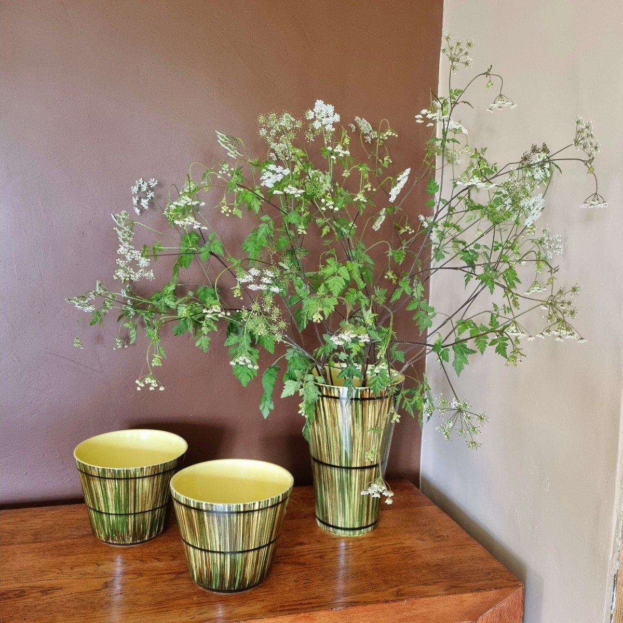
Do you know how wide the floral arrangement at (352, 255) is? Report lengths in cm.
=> From the image, the width of the floral arrangement at (352, 255) is estimated at 83.4 cm.
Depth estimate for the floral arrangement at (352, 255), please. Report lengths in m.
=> The estimated depth of the floral arrangement at (352, 255) from the camera is 1.277 m.
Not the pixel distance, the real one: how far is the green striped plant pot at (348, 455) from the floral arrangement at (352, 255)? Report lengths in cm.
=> The distance separating the green striped plant pot at (348, 455) and the floral arrangement at (352, 255) is roughly 30.7 cm.
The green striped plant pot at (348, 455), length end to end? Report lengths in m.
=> Judging from the image, the green striped plant pot at (348, 455) is about 0.230 m long.
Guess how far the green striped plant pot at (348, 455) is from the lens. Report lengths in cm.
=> Along the camera's viewing axis, the green striped plant pot at (348, 455) is 131.3 cm out.
